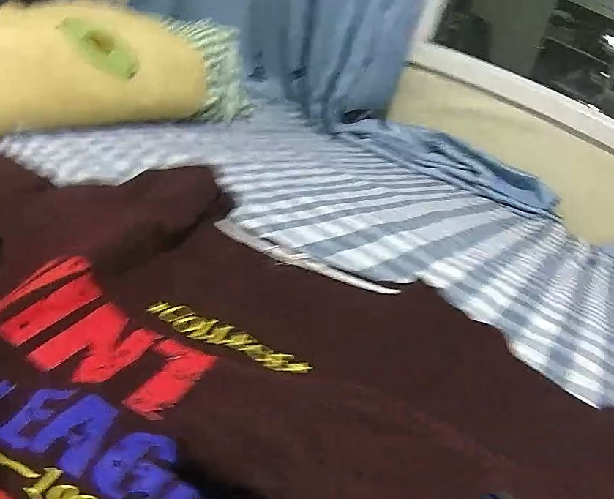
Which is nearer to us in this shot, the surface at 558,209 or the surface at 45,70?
the surface at 45,70

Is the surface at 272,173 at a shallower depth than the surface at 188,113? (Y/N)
Y

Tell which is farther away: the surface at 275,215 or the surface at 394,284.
the surface at 275,215

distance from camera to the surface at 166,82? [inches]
33.2 in

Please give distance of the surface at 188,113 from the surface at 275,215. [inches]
16.2 in

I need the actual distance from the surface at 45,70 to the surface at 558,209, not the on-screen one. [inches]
44.6 in

